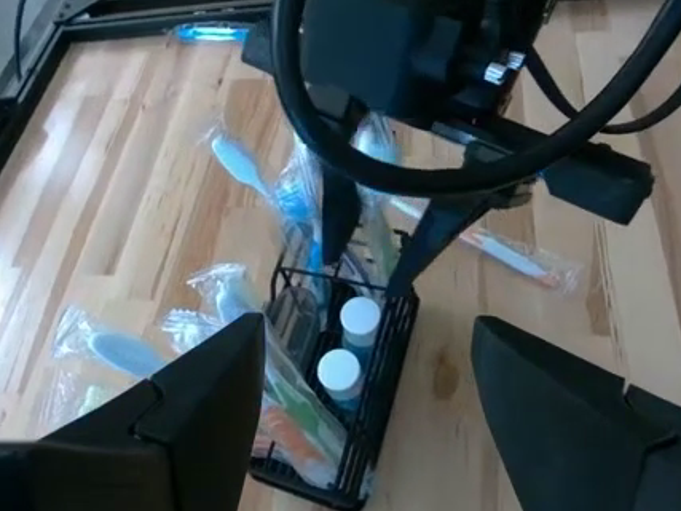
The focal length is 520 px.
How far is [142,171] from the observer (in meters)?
0.513

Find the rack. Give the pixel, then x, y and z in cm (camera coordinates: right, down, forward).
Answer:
(358, 428), at (0.9, 9.6, 28.6)

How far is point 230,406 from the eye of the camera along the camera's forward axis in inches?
3.16

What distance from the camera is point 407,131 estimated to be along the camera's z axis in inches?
19.01

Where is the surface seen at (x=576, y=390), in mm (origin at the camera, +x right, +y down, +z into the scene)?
(33, 19, 73)

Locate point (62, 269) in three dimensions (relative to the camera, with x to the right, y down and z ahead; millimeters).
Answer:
(-257, 12, 467)

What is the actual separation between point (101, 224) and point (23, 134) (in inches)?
7.65

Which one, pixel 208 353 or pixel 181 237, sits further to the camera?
pixel 181 237

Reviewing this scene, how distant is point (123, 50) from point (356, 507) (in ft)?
1.903

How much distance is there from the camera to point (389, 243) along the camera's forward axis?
30.8 cm

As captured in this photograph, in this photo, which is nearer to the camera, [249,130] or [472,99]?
[472,99]

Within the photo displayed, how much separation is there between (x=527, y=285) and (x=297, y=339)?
0.182m

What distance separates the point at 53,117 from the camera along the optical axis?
1.909 feet

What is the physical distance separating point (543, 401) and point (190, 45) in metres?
0.630

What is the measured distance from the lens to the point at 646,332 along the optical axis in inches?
14.04

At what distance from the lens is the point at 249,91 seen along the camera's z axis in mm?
547

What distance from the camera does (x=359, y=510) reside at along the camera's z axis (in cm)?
32.7

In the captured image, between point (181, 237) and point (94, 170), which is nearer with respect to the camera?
point (181, 237)
